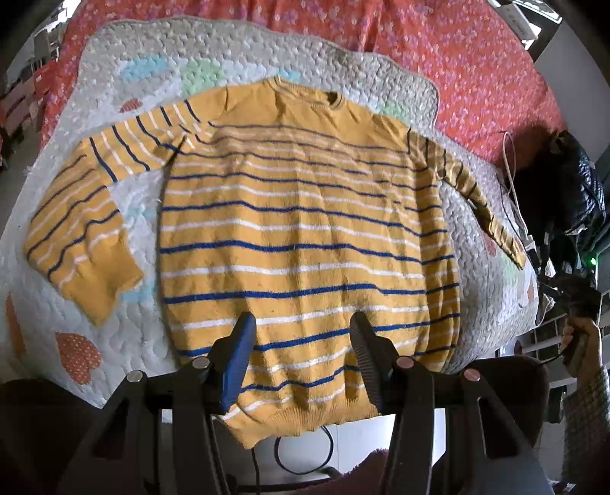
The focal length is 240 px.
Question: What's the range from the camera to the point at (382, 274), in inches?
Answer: 10.0

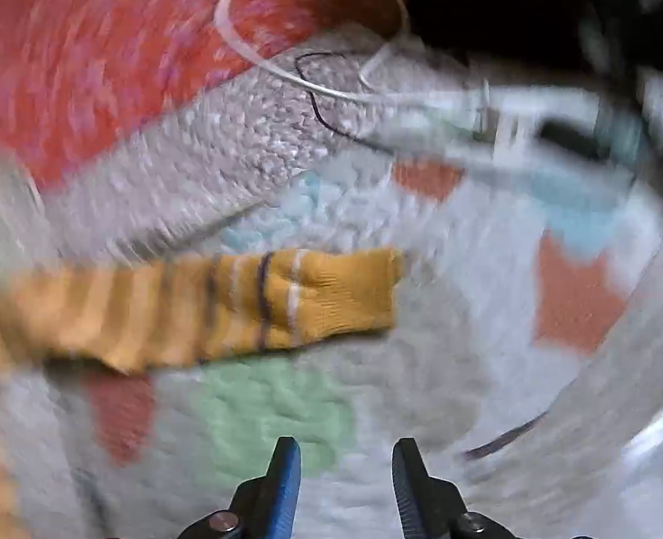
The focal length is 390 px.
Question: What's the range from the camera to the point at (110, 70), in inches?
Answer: 15.0

